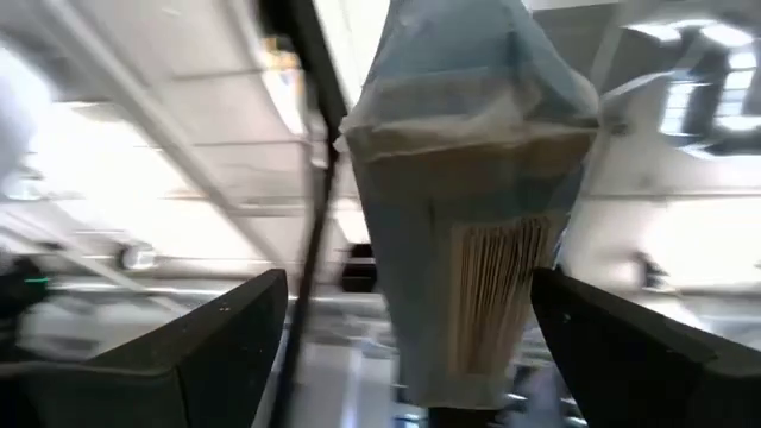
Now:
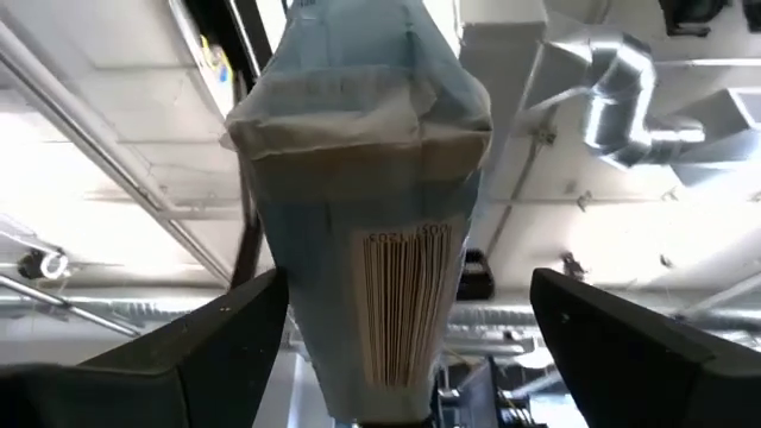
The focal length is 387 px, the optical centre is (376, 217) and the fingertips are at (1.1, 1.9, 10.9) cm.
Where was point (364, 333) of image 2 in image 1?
[453, 322]
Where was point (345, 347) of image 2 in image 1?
[433, 336]
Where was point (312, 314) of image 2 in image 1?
[405, 305]
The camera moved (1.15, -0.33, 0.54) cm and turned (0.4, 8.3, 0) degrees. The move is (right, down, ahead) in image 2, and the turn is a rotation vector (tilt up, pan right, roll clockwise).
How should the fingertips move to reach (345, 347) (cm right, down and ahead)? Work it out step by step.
In image 1: (433, 336)
Lens distortion: small
With the camera's turn undone = (433, 336) rotated by (-0.4, -8.3, 0) degrees = (377, 338)
Parallax in x = 377 - 345 = 32 px
Pixels from centre = 377 - 376 = 1 px
Depth = (focal length × move right - pixels from centre × move ahead) / parallax = (387 × 1.15 - 1 × 0.54) / 32 = (445.05 - 0.54) / 32 = 444.51 / 32 = 13.9 cm
Right of the camera = (x - centre x) × depth / focal length = (345 - 376) × 13.9 / 387 = -1.1 cm
Down from the camera = (y - centre y) × depth / focal length = (347 - 217) × 13.9 / 387 = 4.7 cm
Offset = (right, down, depth) - fingertips = (-1.1, 4.7, 13.9) - (1.1, 1.9, 10.9) = (-2.2, 2.8, 3.0) cm
Between the fingers? no
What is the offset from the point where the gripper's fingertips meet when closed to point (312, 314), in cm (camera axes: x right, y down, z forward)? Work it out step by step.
In image 1: (405, 305)
Lens distortion: small
With the camera's turn undone = (405, 305) rotated by (-0.4, -8.3, 0) degrees = (349, 308)
Parallax in x = 349 - 312 = 37 px
Pixels from centre = 349 - 376 = -27 px
Depth = (focal length × move right - pixels from centre × move ahead) / parallax = (387 × 1.15 - (-27) × 0.54) / 37 = (445.05 - (-14.58)) / 37 = 459.63 / 37 = 12.4 cm
Right of the camera = (x - centre x) × depth / focal length = (312 - 376) × 12.4 / 387 = -2.1 cm
Down from the camera = (y - centre y) × depth / focal length = (314 - 217) × 12.4 / 387 = 3.1 cm
Offset = (right, down, depth) - fingertips = (-2.1, 3.1, 12.4) - (1.1, 1.9, 10.9) = (-3.2, 1.2, 1.5) cm
Between the fingers? maybe
